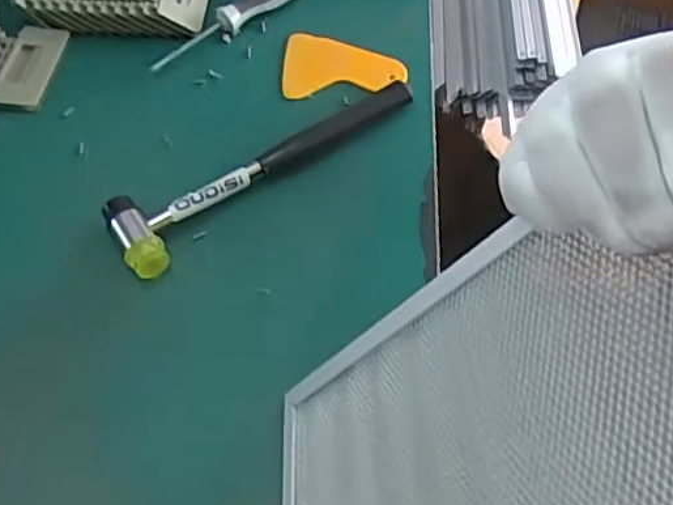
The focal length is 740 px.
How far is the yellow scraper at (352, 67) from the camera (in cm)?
62.7
